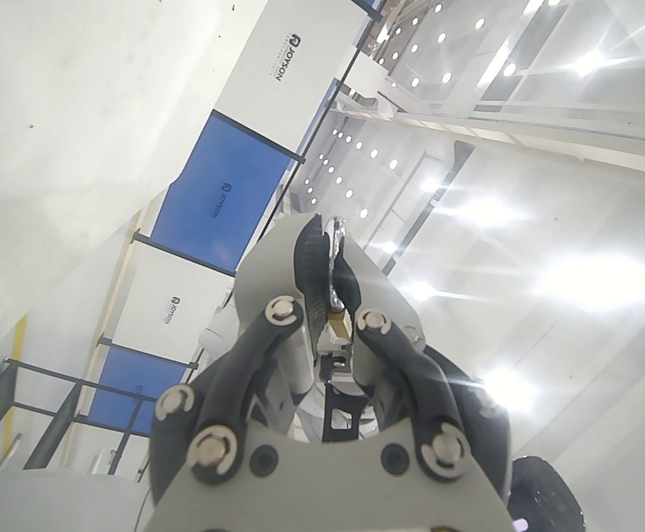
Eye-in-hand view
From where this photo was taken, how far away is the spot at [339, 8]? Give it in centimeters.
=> About 251 cm.
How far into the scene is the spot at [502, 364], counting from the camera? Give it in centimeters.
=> It's 470 cm away.
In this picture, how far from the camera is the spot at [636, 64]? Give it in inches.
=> Approximately 124 in.
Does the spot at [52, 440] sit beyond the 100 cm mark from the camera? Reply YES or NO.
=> YES
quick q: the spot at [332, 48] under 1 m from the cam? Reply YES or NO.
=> NO
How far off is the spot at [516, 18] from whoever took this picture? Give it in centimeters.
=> Depth: 480 cm.
